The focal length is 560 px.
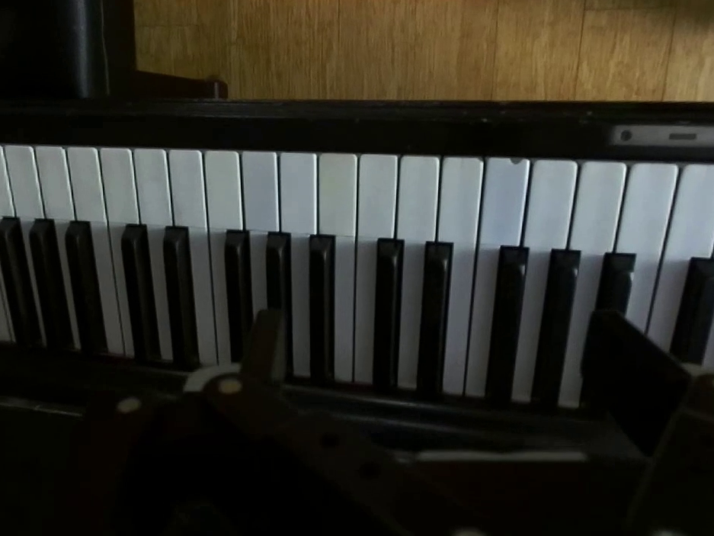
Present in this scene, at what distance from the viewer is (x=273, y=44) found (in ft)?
3.339

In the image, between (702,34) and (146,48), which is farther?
(146,48)

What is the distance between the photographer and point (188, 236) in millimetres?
349

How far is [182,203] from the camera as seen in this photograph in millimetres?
343

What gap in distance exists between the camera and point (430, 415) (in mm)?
340

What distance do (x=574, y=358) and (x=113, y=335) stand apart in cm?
30.0

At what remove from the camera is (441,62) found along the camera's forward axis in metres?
0.986

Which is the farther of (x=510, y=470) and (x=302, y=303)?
(x=302, y=303)

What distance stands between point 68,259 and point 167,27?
831 millimetres

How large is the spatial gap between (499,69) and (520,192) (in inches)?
29.46

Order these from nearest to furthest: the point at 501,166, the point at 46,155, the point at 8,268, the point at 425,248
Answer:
the point at 501,166 → the point at 425,248 → the point at 46,155 → the point at 8,268

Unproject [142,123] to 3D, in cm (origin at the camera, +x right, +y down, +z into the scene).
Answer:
(-13.7, -9.3, 35.1)

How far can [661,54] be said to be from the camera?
0.934m

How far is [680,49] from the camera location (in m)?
0.928

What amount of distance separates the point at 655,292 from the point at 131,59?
2.210 feet

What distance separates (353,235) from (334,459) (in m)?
0.250

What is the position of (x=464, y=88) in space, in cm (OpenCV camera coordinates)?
(18.7, -31.4, 99.3)

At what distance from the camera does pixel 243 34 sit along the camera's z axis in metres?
1.021

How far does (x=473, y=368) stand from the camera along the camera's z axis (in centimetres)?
34.4

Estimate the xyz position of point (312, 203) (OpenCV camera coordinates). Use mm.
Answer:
(-26, -38, 329)

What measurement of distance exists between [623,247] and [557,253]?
33 mm

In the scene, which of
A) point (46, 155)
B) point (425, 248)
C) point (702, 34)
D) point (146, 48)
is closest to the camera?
point (425, 248)
